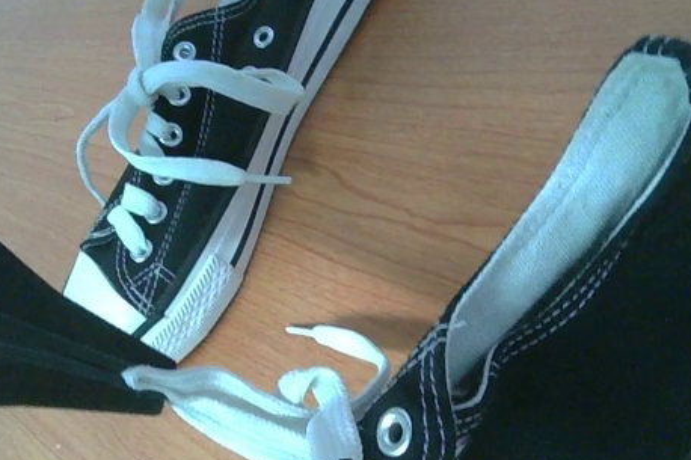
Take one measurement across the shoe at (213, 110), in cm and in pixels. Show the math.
Physical span ≈ 6.9 cm
Opposite edges: (132, 72), (288, 145)
Span in pixels = sqrt((288 - 132)^2 + (145 - 72)^2) = 172 px
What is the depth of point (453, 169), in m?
0.210
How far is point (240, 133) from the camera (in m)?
0.238
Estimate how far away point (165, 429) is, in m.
0.257
